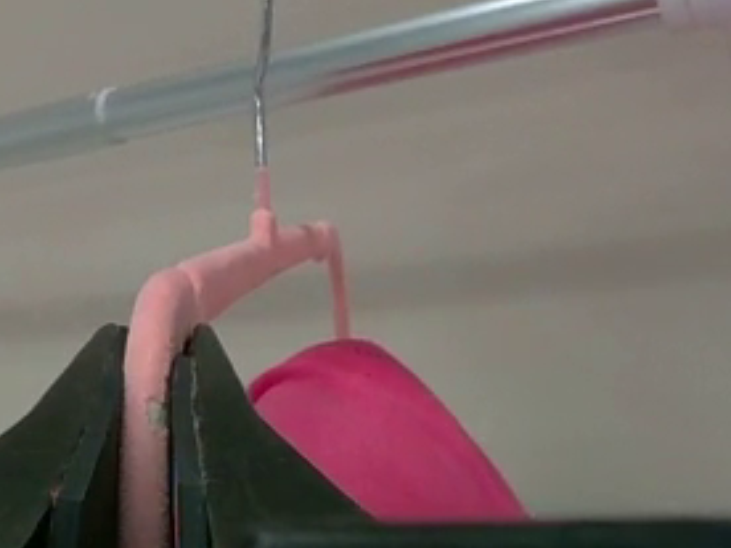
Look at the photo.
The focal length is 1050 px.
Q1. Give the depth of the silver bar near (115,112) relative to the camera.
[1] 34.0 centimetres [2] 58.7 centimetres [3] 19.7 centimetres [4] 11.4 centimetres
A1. 1

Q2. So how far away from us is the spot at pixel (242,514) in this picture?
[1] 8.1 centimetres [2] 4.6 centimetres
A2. 1

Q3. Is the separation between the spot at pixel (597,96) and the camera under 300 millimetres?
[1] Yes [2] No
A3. 2

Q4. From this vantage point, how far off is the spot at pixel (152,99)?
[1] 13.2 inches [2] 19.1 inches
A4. 1

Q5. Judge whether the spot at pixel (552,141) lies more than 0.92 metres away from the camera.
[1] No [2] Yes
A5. 1

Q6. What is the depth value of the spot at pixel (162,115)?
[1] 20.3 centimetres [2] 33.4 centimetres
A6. 2

